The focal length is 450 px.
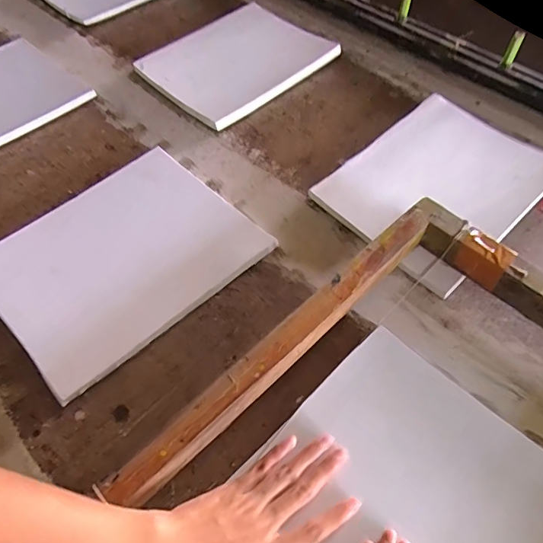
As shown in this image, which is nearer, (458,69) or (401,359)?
(401,359)

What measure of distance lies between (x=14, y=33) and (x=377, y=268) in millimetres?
763

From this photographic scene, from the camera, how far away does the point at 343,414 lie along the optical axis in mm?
400

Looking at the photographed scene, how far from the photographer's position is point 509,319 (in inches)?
18.59

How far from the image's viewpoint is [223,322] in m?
0.473

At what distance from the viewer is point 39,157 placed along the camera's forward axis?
23.82 inches

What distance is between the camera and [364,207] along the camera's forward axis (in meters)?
0.547

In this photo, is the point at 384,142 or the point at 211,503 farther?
the point at 384,142

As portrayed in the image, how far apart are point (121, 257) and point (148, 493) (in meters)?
0.256

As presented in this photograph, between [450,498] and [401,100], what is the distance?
54.4cm

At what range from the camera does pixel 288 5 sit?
33.64 inches

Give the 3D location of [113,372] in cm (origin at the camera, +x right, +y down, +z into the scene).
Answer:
(-15.2, 9.7, 43.0)

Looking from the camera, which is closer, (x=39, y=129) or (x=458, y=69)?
(x=39, y=129)

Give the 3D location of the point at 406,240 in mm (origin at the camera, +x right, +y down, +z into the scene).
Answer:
(140, -33, 470)

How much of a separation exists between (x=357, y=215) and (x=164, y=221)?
0.761 ft

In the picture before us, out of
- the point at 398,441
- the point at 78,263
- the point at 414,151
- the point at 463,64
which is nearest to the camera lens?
the point at 398,441

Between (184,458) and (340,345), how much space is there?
180 mm

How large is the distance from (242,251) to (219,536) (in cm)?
27.4

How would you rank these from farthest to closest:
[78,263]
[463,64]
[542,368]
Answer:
[463,64]
[78,263]
[542,368]

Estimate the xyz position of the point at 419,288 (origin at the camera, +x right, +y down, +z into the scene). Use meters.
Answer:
(0.159, 0.018, 0.488)

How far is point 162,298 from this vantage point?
46.8 cm

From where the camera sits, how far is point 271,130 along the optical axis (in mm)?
647

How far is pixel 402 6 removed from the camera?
73.3 centimetres
